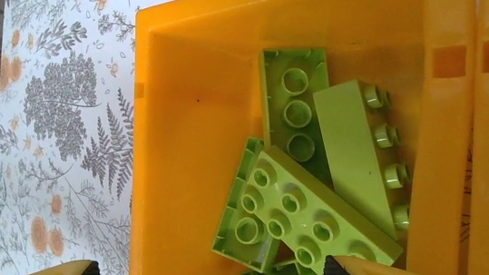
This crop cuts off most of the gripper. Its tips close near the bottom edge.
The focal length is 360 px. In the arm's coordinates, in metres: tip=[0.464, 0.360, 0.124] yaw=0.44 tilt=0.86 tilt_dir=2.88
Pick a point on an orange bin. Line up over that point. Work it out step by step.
Orange bin: at (388, 4)
Where the gripper would land: (319, 236)
Offset right in the image ≈ 0.035 m
Offset up in the image ≈ 0.079 m
Image right, in the arm's axes = (cos(yaw), sin(yaw)) = (cos(0.44), sin(0.44)) = (0.905, 0.426)
Image up, in the arm's axes = (-sin(yaw), cos(yaw)) = (-0.426, 0.905)
Move = offset right × image right + offset up × image up = 0.035 × (0.905, 0.426) + 0.079 × (-0.426, 0.905) = (-0.002, 0.086) m
New position = tip + move = (0.464, 0.360) + (-0.002, 0.086) = (0.462, 0.446) m
Distance to move = √((-0.002)² + 0.086²) = 0.086 m
Lined up before moving (within 0.02 m)? 0.086 ≥ 0.02, so no
